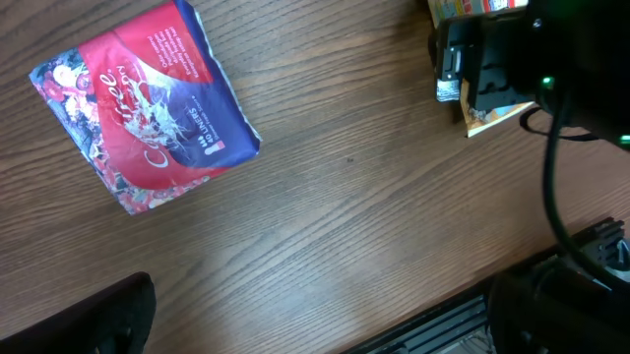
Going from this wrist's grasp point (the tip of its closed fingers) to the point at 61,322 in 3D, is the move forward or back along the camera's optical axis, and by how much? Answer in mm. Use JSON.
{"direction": "back", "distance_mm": 29}

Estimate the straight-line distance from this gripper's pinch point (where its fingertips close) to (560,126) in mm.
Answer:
198

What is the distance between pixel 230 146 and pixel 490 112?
0.880 ft

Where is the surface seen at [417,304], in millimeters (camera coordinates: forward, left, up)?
(433, -138, -172)

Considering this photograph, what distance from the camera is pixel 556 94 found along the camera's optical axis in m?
0.196

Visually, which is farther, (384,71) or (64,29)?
(384,71)

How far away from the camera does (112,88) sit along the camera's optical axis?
22.7 cm

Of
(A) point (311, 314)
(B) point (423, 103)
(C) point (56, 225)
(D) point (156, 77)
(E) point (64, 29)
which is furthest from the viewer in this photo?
(A) point (311, 314)

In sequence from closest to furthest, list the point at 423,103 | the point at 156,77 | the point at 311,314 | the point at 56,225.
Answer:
the point at 156,77, the point at 56,225, the point at 423,103, the point at 311,314

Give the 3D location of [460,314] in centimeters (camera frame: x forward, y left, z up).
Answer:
(44.2, -20.1, -19.0)

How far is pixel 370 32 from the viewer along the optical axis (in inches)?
12.68

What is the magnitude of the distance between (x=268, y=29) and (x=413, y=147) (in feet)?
0.660

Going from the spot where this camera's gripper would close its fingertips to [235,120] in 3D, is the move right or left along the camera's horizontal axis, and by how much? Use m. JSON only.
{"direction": "left", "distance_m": 0.064}

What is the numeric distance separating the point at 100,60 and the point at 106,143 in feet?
0.192

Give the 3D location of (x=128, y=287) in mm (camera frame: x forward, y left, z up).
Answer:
(84, 50, -29)

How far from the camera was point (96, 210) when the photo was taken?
0.981 ft

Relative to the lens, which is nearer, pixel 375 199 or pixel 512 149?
pixel 375 199

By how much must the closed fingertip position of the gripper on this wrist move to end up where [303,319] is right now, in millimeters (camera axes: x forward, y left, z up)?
(296, 14, -140)

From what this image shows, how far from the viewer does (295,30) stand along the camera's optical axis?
303 mm

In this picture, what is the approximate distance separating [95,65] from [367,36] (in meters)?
0.238

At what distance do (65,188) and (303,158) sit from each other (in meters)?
0.222

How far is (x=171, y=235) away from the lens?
32.3cm

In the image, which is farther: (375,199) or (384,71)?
(375,199)

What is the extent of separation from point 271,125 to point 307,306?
222mm

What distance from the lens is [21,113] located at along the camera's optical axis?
26.4 cm

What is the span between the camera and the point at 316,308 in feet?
1.285

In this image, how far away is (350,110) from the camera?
338 mm
